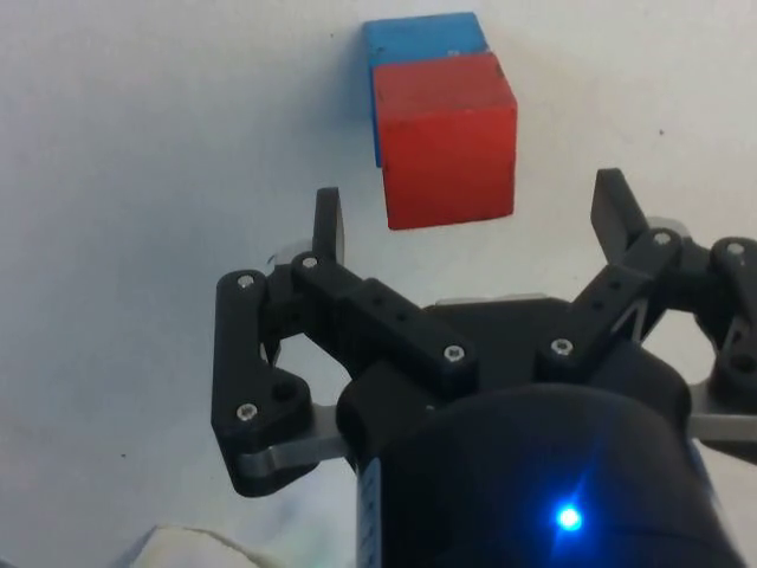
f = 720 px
From this photo, how wide is the red cube seen at (445,111), in inches? Format: JSON

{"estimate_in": 1.9}

What's the camera depth reading for the blue cube seen at (403,40), in inches? Format: JSON

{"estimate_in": 12.1}

